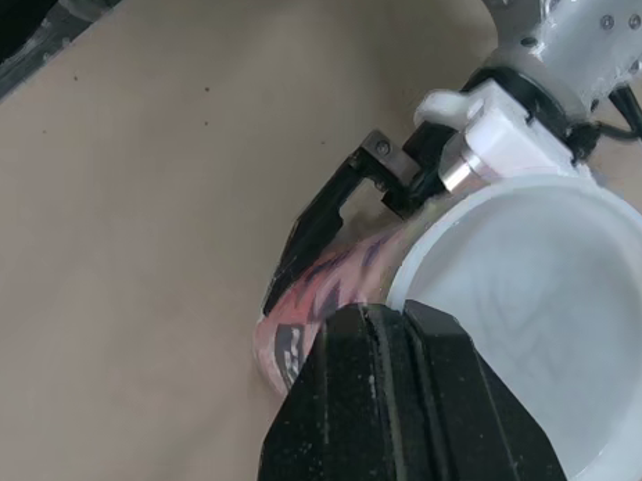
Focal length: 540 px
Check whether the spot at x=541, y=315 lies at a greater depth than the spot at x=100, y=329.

No

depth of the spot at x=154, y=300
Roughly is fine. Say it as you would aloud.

Twenty-three centimetres

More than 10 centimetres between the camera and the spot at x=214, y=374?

Yes

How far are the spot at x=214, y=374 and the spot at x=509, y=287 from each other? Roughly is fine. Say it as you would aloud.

Fifteen centimetres

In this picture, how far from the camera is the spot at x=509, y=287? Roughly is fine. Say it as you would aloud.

Twelve centimetres

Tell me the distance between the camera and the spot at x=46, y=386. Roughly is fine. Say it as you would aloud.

Twenty-one centimetres

